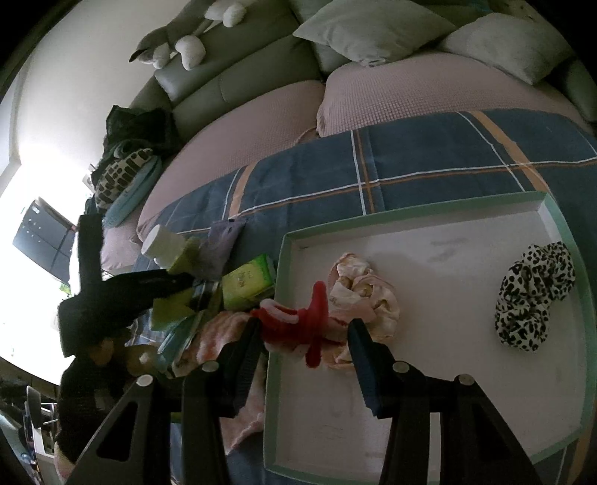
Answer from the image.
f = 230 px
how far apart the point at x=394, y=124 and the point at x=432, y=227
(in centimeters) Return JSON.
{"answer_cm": 21.7}
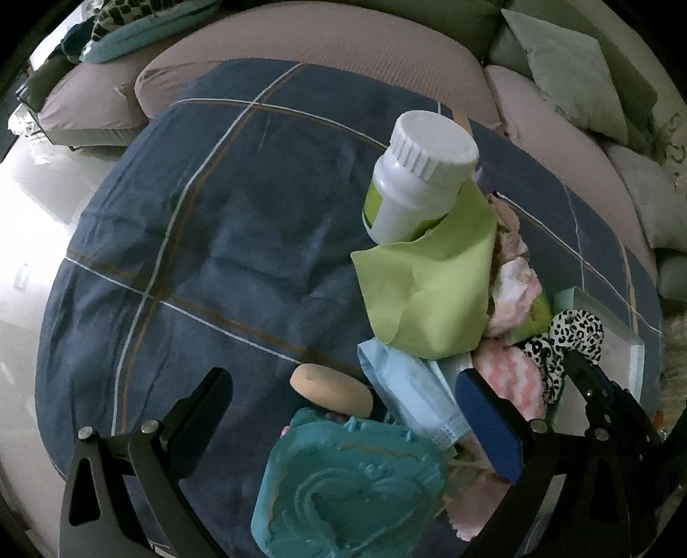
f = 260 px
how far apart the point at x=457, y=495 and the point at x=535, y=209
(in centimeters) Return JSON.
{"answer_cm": 30.6}
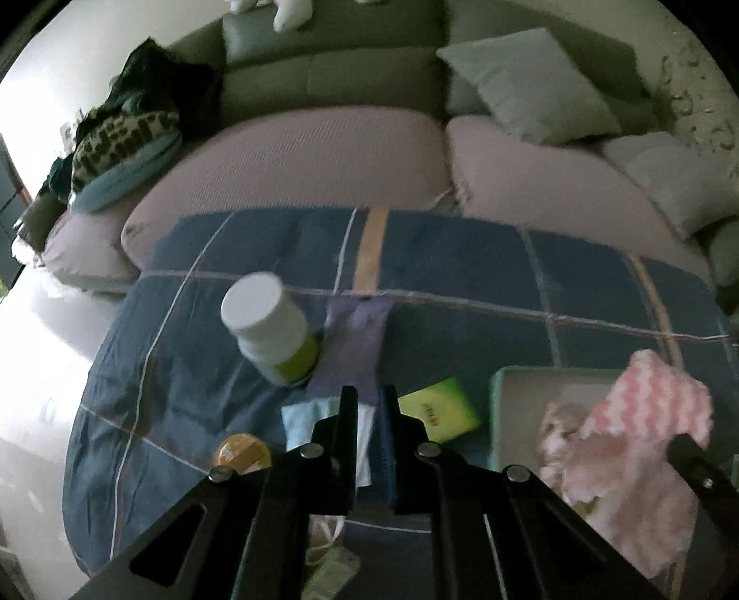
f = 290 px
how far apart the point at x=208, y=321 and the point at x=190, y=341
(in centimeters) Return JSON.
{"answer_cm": 3.1}
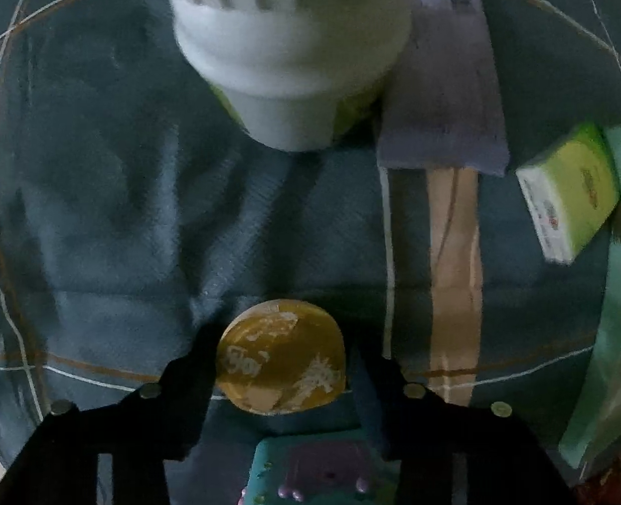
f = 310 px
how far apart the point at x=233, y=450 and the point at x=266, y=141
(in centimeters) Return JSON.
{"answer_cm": 14.8}
